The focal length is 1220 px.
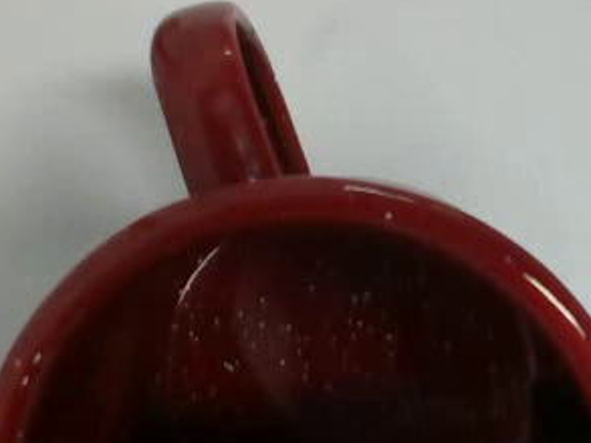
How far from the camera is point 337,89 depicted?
0.293m

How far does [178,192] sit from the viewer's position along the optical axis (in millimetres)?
296

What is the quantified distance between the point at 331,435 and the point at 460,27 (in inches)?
4.40

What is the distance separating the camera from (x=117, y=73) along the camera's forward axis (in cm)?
29.8

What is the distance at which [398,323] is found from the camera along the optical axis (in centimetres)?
22.4

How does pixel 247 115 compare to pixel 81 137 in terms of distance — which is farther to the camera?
pixel 81 137

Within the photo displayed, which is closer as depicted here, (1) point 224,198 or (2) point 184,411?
(1) point 224,198

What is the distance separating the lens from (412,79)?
292mm

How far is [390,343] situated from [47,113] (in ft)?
0.382

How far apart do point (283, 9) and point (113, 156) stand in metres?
0.053

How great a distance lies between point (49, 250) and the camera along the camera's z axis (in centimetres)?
29.8

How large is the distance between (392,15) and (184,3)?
4.9 cm

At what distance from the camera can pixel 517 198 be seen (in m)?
0.288

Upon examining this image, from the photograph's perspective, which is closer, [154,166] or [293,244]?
[293,244]

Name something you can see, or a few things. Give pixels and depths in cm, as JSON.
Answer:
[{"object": "red mug", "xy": [299, 429], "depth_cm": 22.9}]

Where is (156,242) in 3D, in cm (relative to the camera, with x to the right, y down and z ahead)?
(-1.9, 0.3, 17.1)

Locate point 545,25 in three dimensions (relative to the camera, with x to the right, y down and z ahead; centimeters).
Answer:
(5.9, -4.7, 28.9)

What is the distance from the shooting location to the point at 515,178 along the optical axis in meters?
0.288
